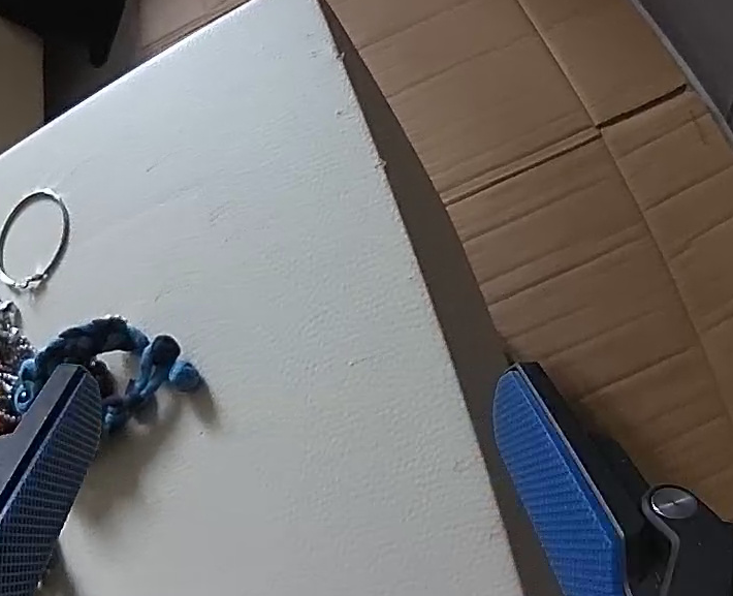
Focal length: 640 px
| the spot at pixel (636, 303) depth from viewpoint | 60.2cm. |
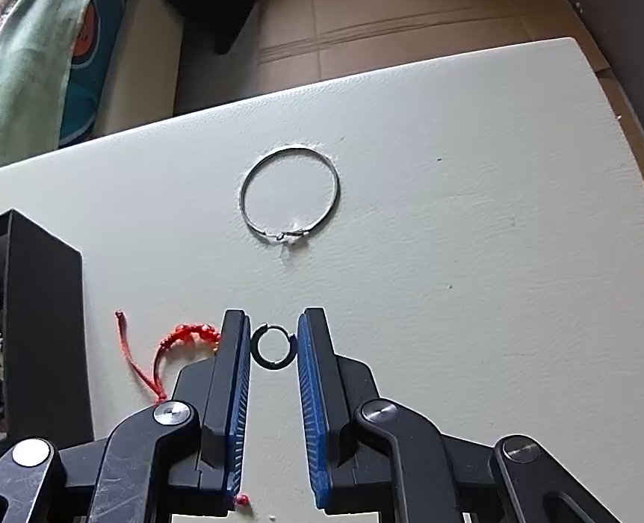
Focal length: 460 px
| the spot at pixel (92, 439) depth from viewpoint | 20.0cm. |
